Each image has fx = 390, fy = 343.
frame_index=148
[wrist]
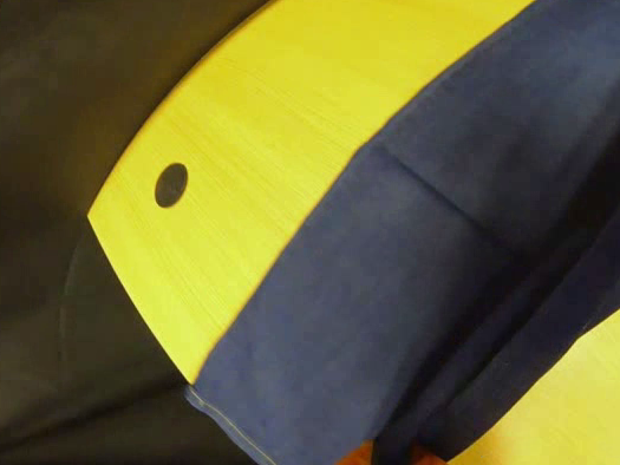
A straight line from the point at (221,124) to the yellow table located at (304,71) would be 10.0 centimeters long.
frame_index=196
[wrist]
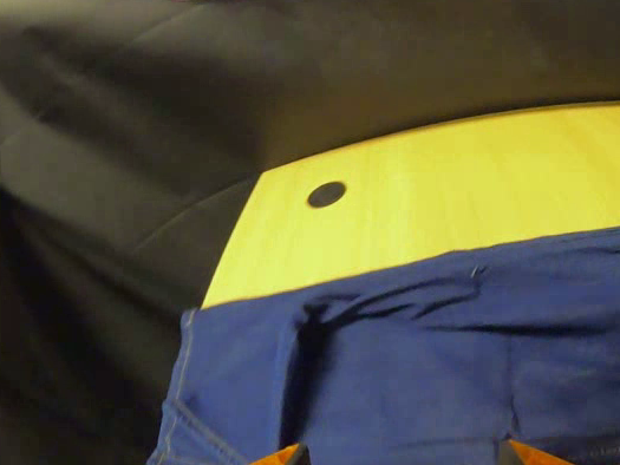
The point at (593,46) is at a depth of 29.4 centimeters.
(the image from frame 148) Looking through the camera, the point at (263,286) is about 29.4 centimeters away.
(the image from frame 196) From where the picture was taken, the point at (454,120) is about 41.1 centimeters away.
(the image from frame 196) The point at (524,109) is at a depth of 38.0 centimeters.
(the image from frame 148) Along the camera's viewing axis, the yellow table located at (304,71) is 34.0 centimeters out.
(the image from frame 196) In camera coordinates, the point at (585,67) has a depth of 31.7 centimeters.
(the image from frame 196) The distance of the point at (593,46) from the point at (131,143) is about 57.4 centimeters.
